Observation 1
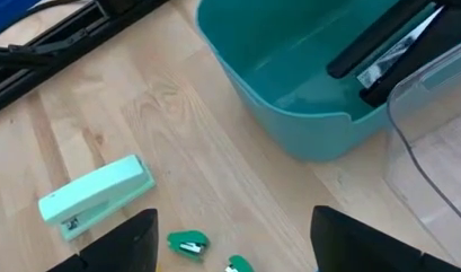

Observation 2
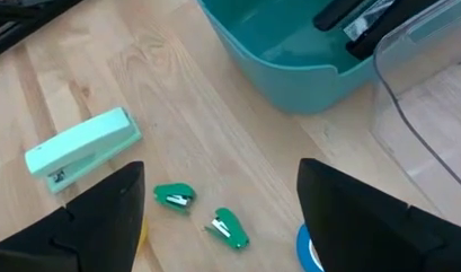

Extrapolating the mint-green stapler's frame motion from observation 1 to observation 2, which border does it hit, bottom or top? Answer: top
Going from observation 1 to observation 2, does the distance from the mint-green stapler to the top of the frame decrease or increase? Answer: decrease
